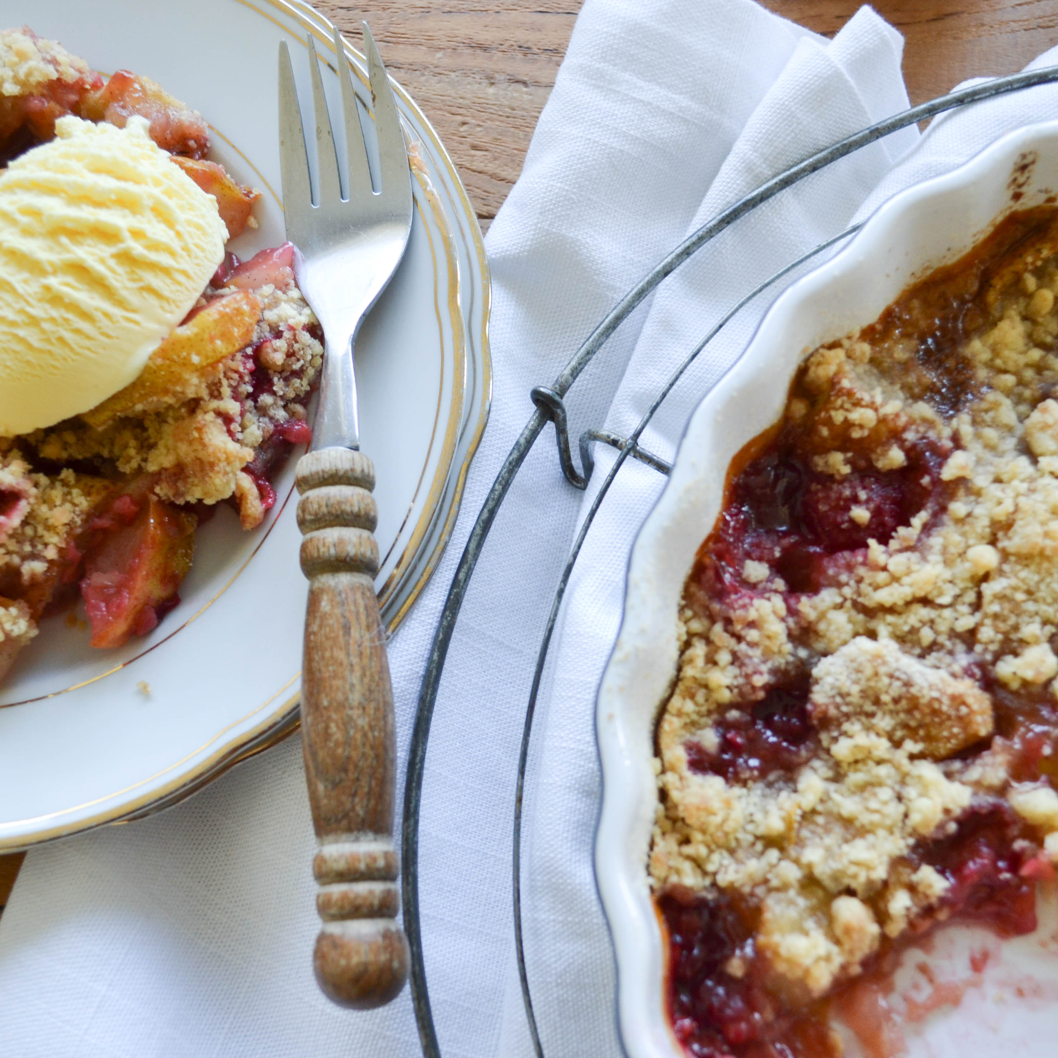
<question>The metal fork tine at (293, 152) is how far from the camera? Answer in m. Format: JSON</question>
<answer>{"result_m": 0.278}</answer>
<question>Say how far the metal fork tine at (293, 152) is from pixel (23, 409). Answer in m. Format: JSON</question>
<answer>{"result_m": 0.081}</answer>
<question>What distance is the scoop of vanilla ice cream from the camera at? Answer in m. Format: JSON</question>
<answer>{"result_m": 0.257}</answer>
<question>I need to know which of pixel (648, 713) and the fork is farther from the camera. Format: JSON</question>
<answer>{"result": "fork"}</answer>
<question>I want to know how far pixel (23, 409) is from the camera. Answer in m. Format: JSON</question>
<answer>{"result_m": 0.260}</answer>
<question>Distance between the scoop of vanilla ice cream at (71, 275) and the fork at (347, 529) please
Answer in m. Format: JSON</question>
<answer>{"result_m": 0.081}</answer>
